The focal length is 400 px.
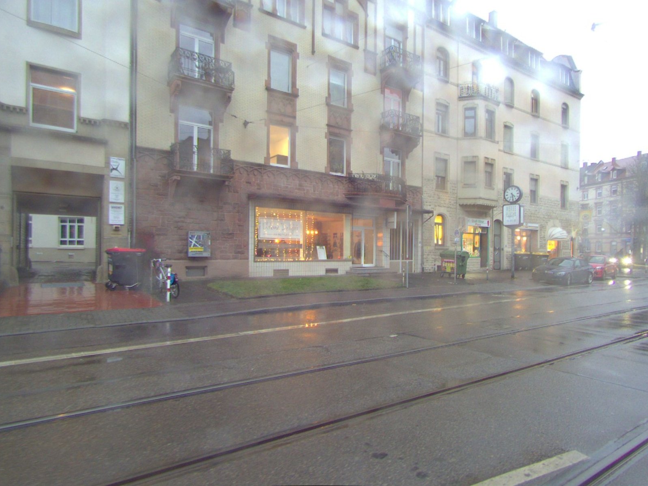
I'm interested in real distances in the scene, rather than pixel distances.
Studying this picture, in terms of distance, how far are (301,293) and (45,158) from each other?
989 centimetres

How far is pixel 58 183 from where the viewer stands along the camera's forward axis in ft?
47.6

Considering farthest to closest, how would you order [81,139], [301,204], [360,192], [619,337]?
1. [360,192]
2. [301,204]
3. [81,139]
4. [619,337]

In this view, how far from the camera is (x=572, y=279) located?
22833 mm

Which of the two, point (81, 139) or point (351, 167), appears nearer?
point (81, 139)

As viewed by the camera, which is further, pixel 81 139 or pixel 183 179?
pixel 183 179

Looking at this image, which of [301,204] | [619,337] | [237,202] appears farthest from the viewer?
[301,204]

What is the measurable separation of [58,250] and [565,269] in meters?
37.4

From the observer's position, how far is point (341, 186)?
21.2 m

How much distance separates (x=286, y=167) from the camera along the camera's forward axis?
63.1 ft

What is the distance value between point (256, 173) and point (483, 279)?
39.5 ft

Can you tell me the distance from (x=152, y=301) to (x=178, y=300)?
0.73m

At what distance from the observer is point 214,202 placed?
1721 cm

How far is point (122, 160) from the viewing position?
588 inches

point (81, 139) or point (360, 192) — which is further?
point (360, 192)

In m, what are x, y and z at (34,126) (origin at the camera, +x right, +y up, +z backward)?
(-9.66, 3.71, -13.25)

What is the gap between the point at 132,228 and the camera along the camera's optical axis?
15249 mm

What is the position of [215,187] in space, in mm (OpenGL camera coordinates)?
(-4700, 2298, -17206)

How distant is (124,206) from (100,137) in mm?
2490

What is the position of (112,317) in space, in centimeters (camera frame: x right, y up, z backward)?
(-454, -154, -852)

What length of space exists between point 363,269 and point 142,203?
433 inches

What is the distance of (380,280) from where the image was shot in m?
15.9

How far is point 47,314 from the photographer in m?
8.43
